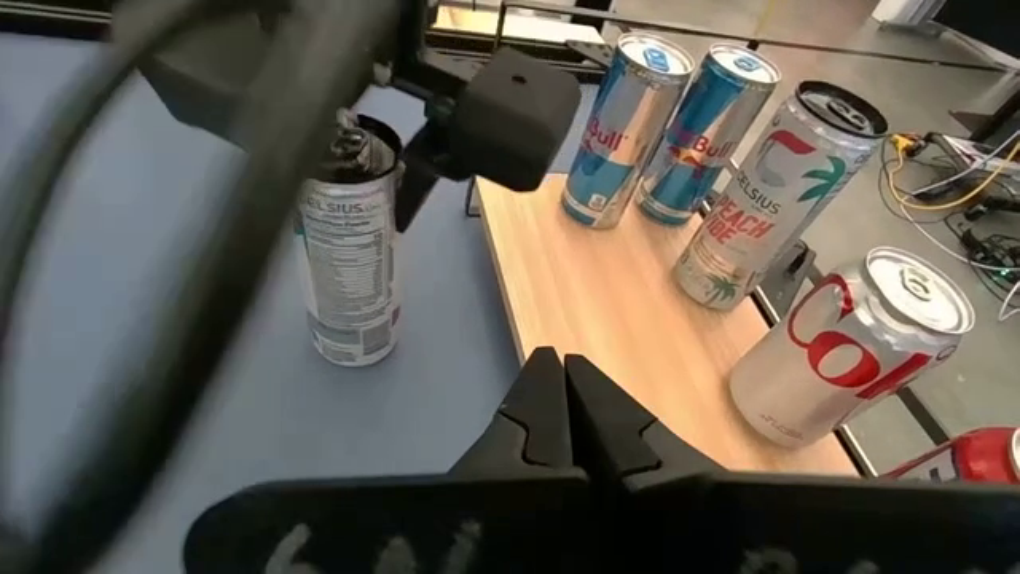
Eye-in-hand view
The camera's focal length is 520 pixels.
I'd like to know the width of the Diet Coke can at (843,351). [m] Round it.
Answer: 0.06 metres
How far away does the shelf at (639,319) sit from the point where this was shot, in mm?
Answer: 370 millimetres
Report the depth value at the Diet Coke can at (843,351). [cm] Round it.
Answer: 26 centimetres
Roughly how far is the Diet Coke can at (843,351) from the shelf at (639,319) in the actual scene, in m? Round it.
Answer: 0.14 metres
